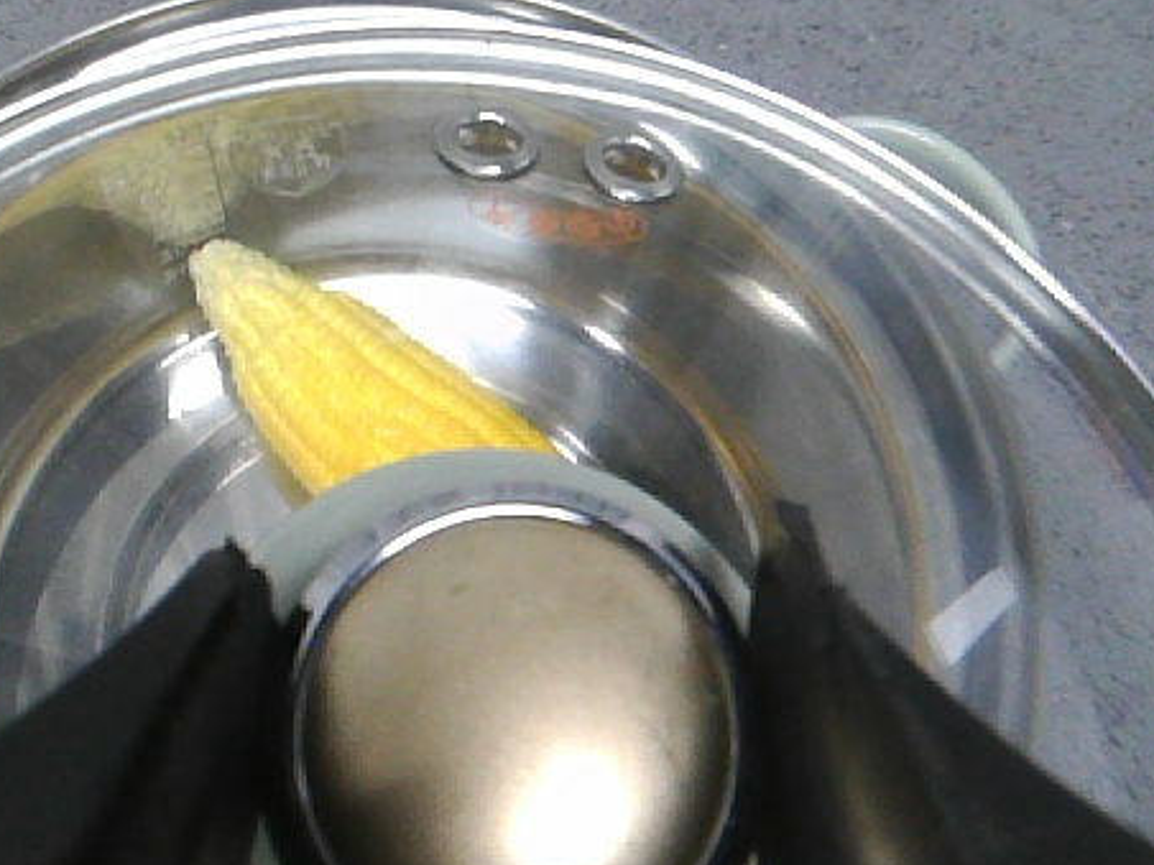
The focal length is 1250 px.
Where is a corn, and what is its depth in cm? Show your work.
Pixel: (345, 396)
Edge pixels: (291, 468), (392, 324)
Span in the image = √((392 - 291)² + (468 - 324)²) = 176 px
Real span ≈ 4.1 cm
Depth = focal length · real span / span in the image = 1250 · 4.1 / 176 = 29.1 cm
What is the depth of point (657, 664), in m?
0.107
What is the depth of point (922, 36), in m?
0.467
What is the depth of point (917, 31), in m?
0.467
